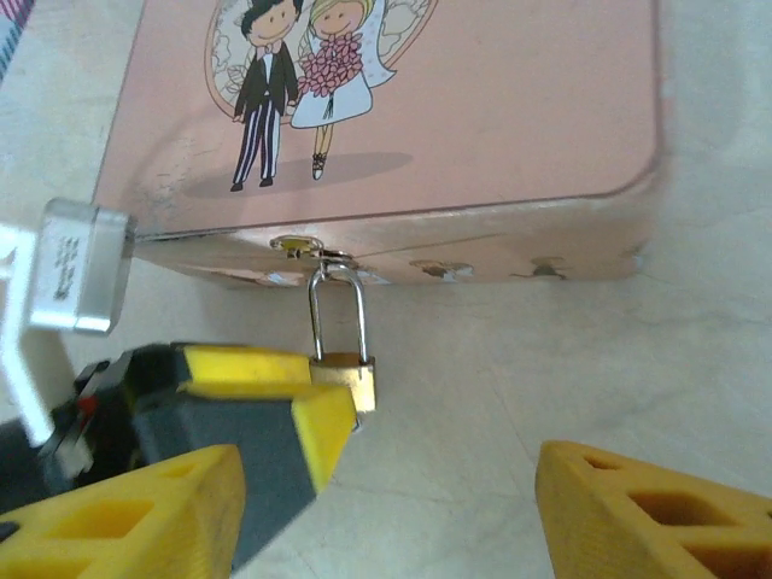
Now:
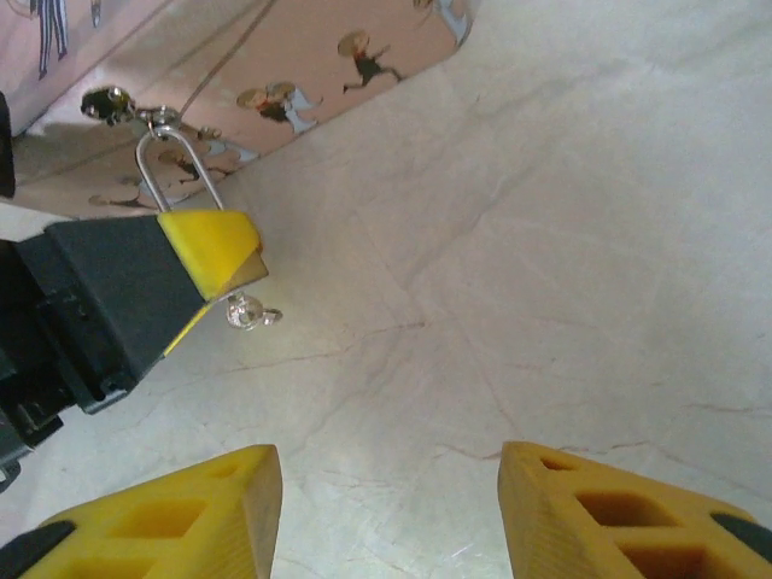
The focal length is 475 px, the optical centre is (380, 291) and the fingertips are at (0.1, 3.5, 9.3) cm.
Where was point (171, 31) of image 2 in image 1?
[402, 230]
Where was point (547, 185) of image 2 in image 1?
[701, 411]
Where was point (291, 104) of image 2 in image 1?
[455, 271]
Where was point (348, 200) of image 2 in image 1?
[483, 355]
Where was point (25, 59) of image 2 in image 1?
[218, 157]
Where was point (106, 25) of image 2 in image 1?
[330, 185]
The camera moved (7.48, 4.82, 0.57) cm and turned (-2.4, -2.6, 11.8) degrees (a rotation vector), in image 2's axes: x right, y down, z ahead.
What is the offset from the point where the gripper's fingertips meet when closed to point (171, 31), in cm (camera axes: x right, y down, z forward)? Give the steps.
Match in image 1: (402, 230)
Lens distortion: small
Without the rotation = (402, 230) rotated by (2.4, 2.6, -11.8) degrees = (409, 204)
Shift in x = 409 - 171 = 238 px
Pixels from centre = 409 - 380 = 29 px
Depth = (focal length × move right - pixels from centre × move ahead) / shift = (475 × 7.48 - 29 × 0.57) / 238 = (3553 - 16.53) / 238 = 3536.47 / 238 = 14.9 cm
Right of the camera = (x - centre x) × depth / focal length = (171 - 380) × 14.9 / 475 = -6.6 cm
Down from the camera = (y - centre y) × depth / focal length = (31 - 291) × 14.9 / 475 = -8.2 cm
From the fingertips = (right, down, depth) - fingertips = (-6.6, -8.2, 14.9) - (0.1, 3.5, 9.3) = (-6.7, -11.7, 5.6) cm
Between the fingers? no
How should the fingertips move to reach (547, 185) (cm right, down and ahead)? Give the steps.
Match in image 1: (701, 411)
Lens distortion: small
Without the rotation = (701, 411) rotated by (2.4, 2.6, -11.8) degrees = (747, 322)
Shift in x = 747 - 547 = 200 px
Pixels from centre = 747 - 380 = 367 px
Depth = (focal length × move right - pixels from centre × move ahead) / shift = (475 × 7.48 - 367 × 0.57) / 200 = (3553 - 209.19) / 200 = 3343.81 / 200 = 16.7 cm
Right of the camera = (x - centre x) × depth / focal length = (547 - 380) × 16.7 / 475 = 5.9 cm
Down from the camera = (y - centre y) × depth / focal length = (185 - 291) × 16.7 / 475 = -3.7 cm
From the fingertips = (right, down, depth) - fingertips = (5.9, -3.7, 16.7) - (0.1, 3.5, 9.3) = (5.8, -7.2, 7.4) cm
Between the fingers? no
